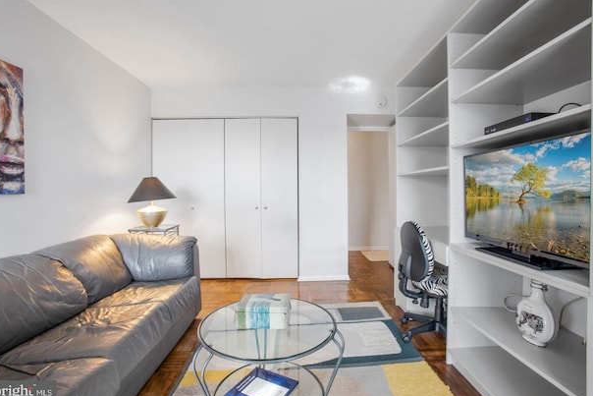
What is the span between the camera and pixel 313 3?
6.24 feet

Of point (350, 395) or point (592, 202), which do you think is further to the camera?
point (350, 395)

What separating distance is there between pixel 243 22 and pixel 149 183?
1.73 meters

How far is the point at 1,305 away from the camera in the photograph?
137 cm

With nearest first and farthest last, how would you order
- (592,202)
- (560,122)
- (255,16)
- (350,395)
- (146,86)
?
(592,202) → (560,122) → (350,395) → (255,16) → (146,86)

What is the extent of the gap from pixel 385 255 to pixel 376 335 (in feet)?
9.04

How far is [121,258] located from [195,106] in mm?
2106

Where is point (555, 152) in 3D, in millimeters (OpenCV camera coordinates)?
(1200, -210, 1238)

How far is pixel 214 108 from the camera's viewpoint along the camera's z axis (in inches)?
140

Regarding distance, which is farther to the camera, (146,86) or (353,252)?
(353,252)

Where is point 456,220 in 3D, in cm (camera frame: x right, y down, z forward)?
(110, 16, 187)

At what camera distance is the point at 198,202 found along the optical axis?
358 centimetres

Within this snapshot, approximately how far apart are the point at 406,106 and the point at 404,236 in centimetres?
135

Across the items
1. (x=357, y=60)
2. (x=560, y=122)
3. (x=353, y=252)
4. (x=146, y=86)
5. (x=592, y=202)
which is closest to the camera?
(x=592, y=202)

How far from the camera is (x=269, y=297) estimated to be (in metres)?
1.62

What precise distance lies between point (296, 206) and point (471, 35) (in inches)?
96.2

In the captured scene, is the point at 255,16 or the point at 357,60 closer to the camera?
the point at 255,16

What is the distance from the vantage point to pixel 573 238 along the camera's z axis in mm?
1142

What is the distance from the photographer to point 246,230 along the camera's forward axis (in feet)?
11.7

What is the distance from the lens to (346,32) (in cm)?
227

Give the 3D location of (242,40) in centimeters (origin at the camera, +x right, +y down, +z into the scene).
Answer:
(-47, -139, 240)

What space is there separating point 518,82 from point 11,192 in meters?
3.16

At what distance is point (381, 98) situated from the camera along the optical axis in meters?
3.51
